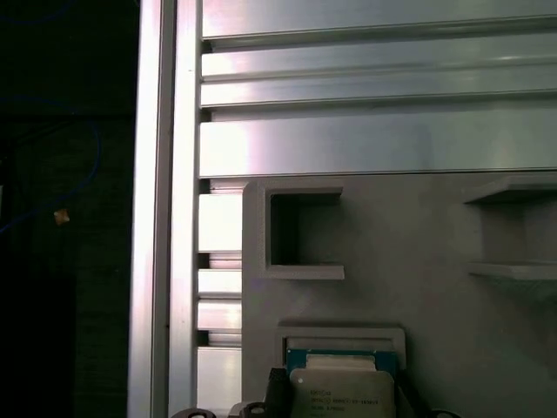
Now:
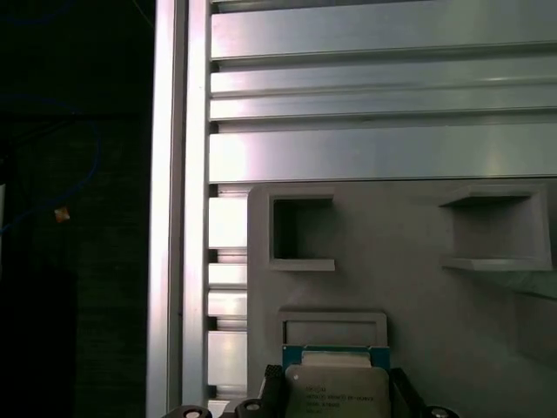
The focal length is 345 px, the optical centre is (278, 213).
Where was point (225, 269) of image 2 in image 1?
[218, 276]
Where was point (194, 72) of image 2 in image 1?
[183, 54]
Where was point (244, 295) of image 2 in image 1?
[238, 306]
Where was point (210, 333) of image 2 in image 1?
[199, 348]
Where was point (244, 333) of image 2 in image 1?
[238, 350]
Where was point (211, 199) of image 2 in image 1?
[201, 196]
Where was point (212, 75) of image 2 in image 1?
[203, 56]
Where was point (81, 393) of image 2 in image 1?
[80, 398]
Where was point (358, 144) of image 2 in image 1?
[369, 132]
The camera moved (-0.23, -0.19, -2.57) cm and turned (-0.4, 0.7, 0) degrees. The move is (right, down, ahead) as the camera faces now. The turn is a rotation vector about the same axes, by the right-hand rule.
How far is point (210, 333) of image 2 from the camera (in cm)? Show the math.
Match in image 1: (199, 348)
Lens distortion: small
Corrected for the turn = (199, 348) rotated by (0.4, -0.7, 0) degrees = (195, 346)
Disparity in x = 195 - 210 = -15 px
Pixels from centre = 195 - 278 = -83 px
Depth = (focal length * move right - pixels from centre * move ahead) / disparity = (345 * (-0.23) - (-83) * (-2.57)) / (-15) = (-79.35 - 213.31) / (-15) = -292.66 / (-15) = 19.5 cm
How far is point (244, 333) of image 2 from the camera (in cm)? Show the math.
Match in image 1: (238, 350)
Lens distortion: small
Corrected for the turn = (238, 350) rotated by (0.4, -0.7, 0) degrees = (234, 347)
Disparity in y = 347 - 333 = 14 px
Pixels from centre = 347 - 213 = 134 px
Depth = (focal length * move down - pixels from centre * move ahead) / disparity = (345 * (-0.19) - 134 * (-2.57)) / 14 = (-65.55 - (-344.38)) / 14 = 278.83 / 14 = 19.9 cm
